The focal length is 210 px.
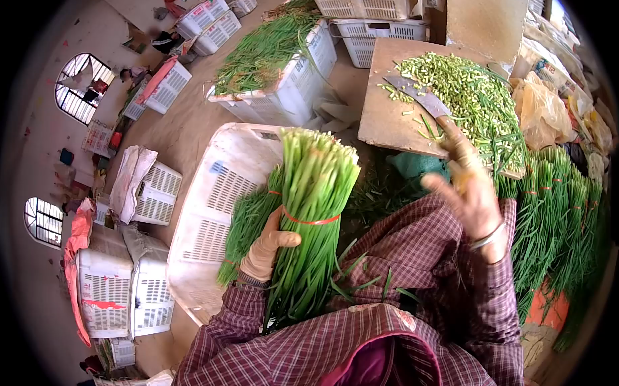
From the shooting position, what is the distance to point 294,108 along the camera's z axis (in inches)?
31.62

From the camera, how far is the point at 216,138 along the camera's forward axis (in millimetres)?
699

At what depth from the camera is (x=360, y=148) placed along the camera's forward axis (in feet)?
2.762

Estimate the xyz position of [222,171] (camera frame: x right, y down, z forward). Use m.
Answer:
(-0.349, -0.085, 0.770)

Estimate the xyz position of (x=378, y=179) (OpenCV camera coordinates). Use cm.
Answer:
(26.3, -5.1, 76.0)

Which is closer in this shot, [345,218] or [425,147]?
[425,147]

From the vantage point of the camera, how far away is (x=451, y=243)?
0.992 ft

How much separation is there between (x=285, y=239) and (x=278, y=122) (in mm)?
753

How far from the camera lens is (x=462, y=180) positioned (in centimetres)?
19.7

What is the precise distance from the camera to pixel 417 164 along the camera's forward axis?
0.493m

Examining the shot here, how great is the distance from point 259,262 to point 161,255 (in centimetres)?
100.2

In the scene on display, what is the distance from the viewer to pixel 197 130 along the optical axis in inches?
56.60

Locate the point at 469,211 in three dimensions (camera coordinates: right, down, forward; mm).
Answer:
(189, 21, 187)

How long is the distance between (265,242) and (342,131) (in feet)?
2.219

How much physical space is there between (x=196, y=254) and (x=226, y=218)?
211mm

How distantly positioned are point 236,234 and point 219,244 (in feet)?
0.300

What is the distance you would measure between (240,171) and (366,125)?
61.7cm

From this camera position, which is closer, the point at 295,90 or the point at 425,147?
the point at 425,147

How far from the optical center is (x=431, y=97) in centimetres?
38.5

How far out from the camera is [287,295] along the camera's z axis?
0.317 m
